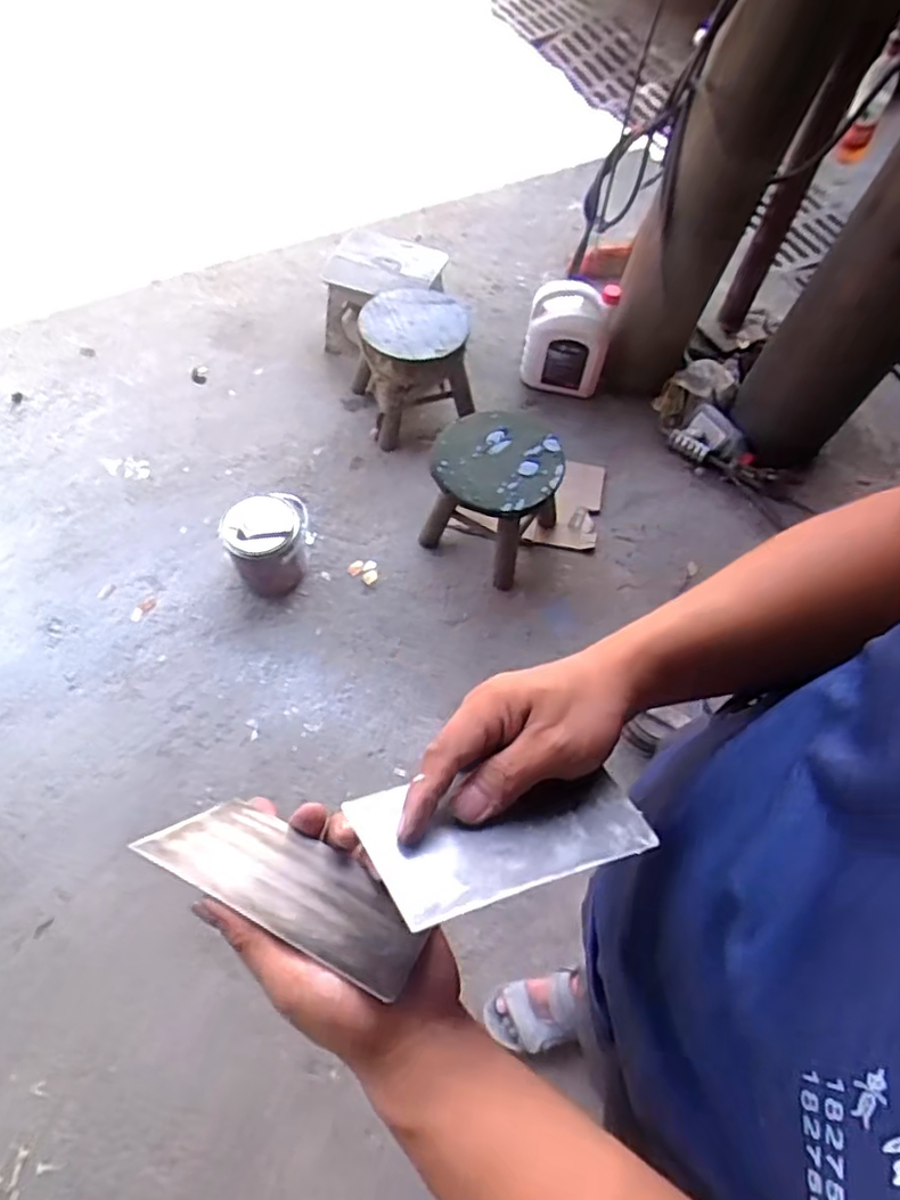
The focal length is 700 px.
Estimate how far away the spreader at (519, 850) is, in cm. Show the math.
Edges: (372, 870), (617, 784)
Real size ≈ 12.7 cm
Size in pixels = sqrt((617 - 372)^2 + (870 - 784)^2) = 260 px
Depth = focal length * real size / size in pixels = 700 * 12.7 / 260 = 34.2 cm
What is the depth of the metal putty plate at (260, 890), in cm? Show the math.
Edges: (152, 833), (404, 989)
Real size ≈ 14.4 cm
Size in pixels = sqrt((404 - 152)^2 + (989 - 833)^2) = 296 px
Depth = focal length * real size / size in pixels = 700 * 14.4 / 296 = 34.1 cm
